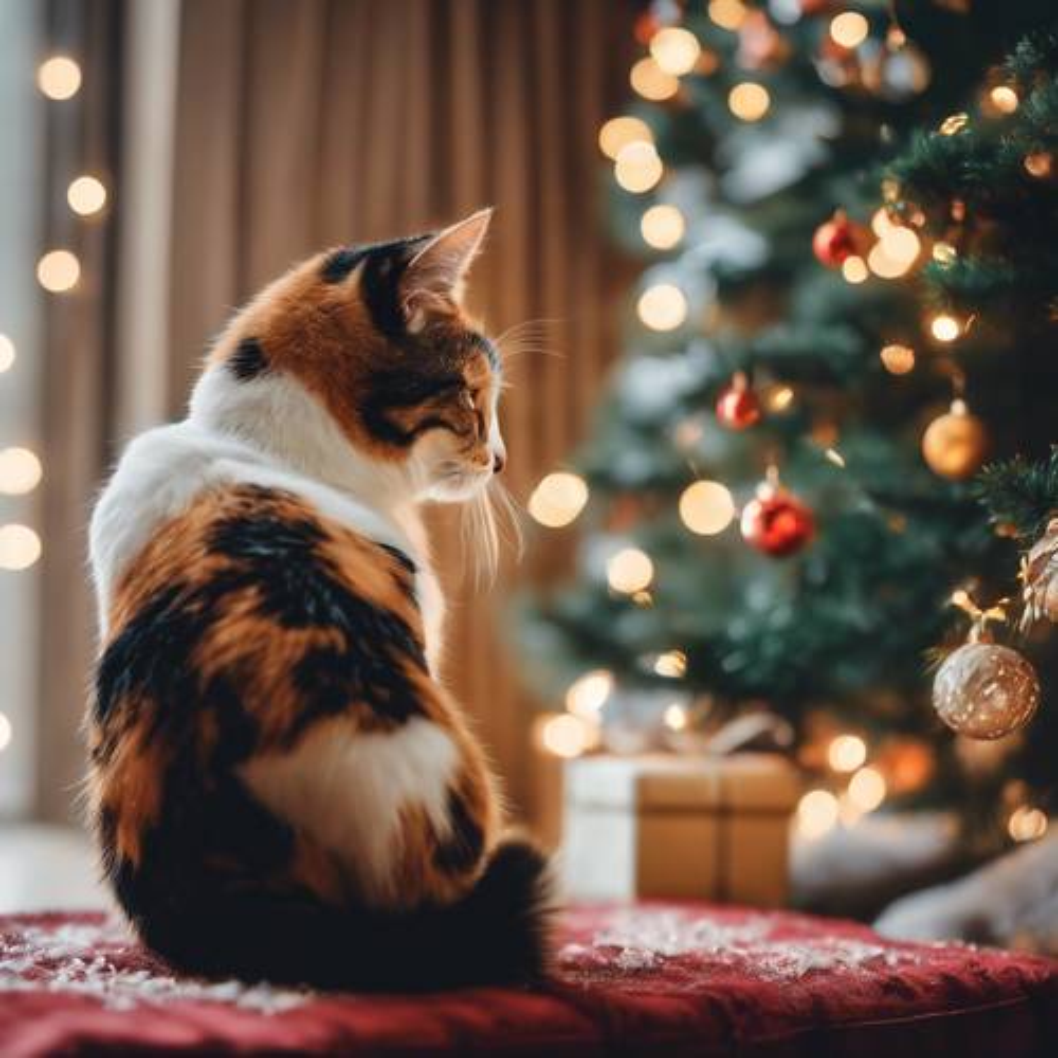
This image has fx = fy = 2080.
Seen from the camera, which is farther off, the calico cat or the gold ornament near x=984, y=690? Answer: gold ornament
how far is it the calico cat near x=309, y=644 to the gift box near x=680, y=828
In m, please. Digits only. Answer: 0.71
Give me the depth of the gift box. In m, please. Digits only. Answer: 1.69
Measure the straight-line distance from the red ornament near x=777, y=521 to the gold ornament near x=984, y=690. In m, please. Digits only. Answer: 0.32
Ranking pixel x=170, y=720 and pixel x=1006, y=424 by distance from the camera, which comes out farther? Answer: pixel x=1006, y=424
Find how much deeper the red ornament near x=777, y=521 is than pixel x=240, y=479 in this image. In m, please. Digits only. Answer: 0.39
